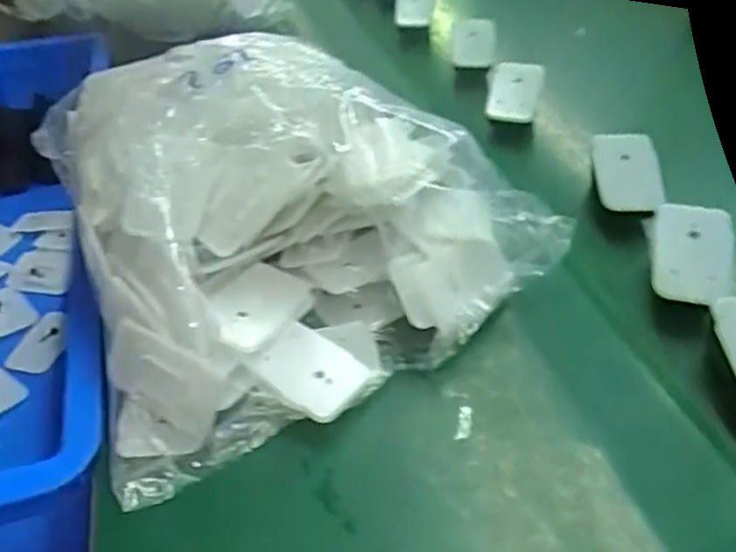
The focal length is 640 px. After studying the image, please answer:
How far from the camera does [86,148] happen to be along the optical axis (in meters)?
0.397

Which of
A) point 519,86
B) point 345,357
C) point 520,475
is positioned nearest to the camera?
point 520,475

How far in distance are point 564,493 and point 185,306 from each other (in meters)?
0.205

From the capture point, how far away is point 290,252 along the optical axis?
0.401 m

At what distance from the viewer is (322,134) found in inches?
13.62

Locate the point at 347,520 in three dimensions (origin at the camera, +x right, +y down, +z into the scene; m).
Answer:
(-0.010, 0.114, 0.298)

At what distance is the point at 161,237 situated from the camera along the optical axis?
33.8 centimetres

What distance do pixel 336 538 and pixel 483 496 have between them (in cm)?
7.1

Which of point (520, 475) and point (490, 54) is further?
point (490, 54)

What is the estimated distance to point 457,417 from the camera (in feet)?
1.095

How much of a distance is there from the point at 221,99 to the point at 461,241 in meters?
0.165

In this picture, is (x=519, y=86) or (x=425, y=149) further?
(x=519, y=86)

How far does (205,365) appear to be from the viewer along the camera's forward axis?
0.331 meters

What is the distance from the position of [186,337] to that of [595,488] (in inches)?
8.31

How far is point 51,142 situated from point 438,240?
12.13 inches

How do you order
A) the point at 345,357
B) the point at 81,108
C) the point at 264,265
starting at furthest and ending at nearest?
the point at 81,108 → the point at 264,265 → the point at 345,357

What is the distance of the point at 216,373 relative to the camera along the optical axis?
33.3 cm

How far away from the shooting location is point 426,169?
0.369 metres

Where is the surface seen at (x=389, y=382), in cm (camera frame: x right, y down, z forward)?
(1.2, 5.8, 35.1)

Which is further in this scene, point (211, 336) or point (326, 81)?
point (326, 81)

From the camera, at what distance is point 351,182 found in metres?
0.371

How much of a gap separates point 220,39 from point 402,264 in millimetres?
198

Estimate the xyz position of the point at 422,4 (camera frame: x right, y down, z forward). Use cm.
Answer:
(5.8, -28.7, 67.8)
